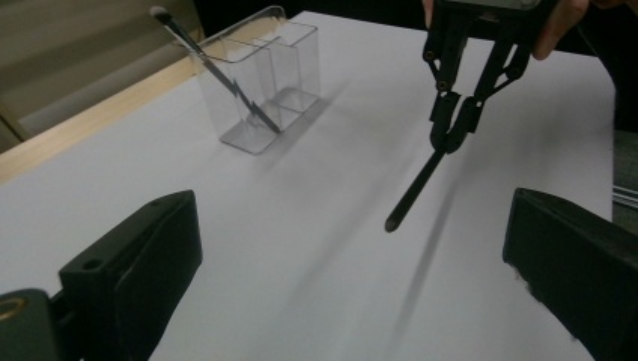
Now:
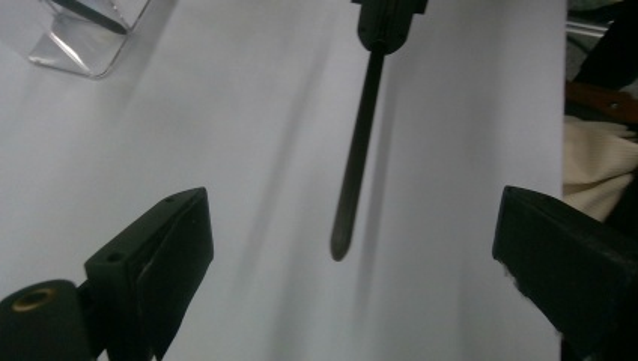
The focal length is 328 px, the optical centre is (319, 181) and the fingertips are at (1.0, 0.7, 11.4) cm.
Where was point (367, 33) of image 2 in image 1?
[436, 139]
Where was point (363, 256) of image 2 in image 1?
[412, 284]
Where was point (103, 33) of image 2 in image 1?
[265, 132]
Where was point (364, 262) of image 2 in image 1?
[412, 292]
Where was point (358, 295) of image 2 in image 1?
[402, 317]
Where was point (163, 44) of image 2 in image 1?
[300, 142]
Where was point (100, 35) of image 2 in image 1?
[263, 132]
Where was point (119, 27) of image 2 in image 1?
[277, 129]
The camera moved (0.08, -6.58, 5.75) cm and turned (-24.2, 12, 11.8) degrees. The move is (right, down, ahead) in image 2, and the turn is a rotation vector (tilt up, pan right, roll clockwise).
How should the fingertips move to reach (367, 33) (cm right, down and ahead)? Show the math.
In image 1: (436, 139)
Lens distortion: small
Without the rotation = (436, 139) rotated by (24.2, -12, -11.8) degrees = (348, -33)
Disparity in y = -33 - 33 = -66 px
Pixels from centre = -33 - 181 = -214 px
Depth = (focal length * move down - pixels from centre * move ahead) / disparity = (328 * (-6.58) - (-214) * 5.75) / (-66) = (-2158.24 - (-1230.5)) / (-66) = -927.74 / (-66) = 14.1 cm
Right of the camera = (x - centre x) * depth / focal length = (367 - 319) * 14.1 / 328 = 2.1 cm
Down from the camera = (y - centre y) * depth / focal length = (33 - 181) * 14.1 / 328 = -6.4 cm
Offset = (right, down, depth) - fingertips = (2.1, -6.4, 14.1) - (1.0, 0.7, 11.4) = (1.1, -7.1, 2.7) cm
Between the fingers? no
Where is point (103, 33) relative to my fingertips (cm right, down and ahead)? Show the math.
In image 1: (265, 132)
Lens distortion: small
Without the rotation = (265, 132) rotated by (24.2, -12, -11.8) degrees = (146, -14)
Disparity in y = -14 - 33 = -47 px
Pixels from centre = -14 - 181 = -195 px
Depth = (focal length * move down - pixels from centre * move ahead) / disparity = (328 * (-6.58) - (-195) * 5.75) / (-47) = (-2158.24 - (-1121.25)) / (-47) = -1036.99 / (-47) = 22.1 cm
Right of the camera: about -14.8 cm
Down from the camera: about -10.1 cm
Offset = (right, down, depth) - fingertips = (-14.8, -10.1, 22.1) - (1.0, 0.7, 11.4) = (-15.8, -10.8, 10.7) cm
Between the fingers? no
